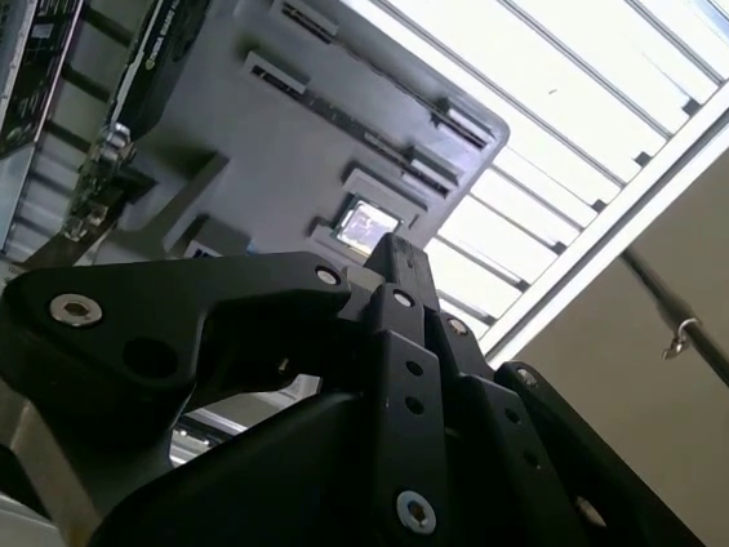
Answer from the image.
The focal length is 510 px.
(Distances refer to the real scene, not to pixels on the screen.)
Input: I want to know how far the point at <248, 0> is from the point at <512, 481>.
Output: 29.2 centimetres
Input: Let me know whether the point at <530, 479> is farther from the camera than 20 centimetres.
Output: no
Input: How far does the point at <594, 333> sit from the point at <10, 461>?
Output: 152.8 centimetres
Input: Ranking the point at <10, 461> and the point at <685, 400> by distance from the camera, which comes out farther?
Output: the point at <685, 400>
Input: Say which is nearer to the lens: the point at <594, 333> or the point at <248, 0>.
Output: the point at <248, 0>
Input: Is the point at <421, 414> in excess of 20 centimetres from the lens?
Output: no
